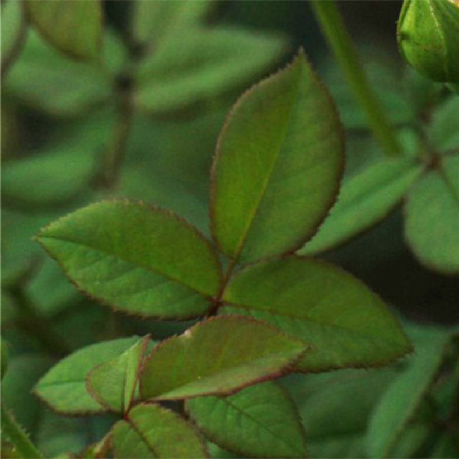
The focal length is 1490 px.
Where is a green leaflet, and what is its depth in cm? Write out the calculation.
Position in the image: (276, 165)
Opposite edges: (247, 261), (303, 53)
Size in the image = √((303 − 247)² + (261 − 53)²) = 215 px
Actual size ≈ 3.9 cm
Depth = focal length × actual size / size in the image = 1490 × 3.9 / 215 = 27.0 cm
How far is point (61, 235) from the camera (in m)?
0.26
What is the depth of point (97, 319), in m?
0.41
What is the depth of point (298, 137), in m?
0.27
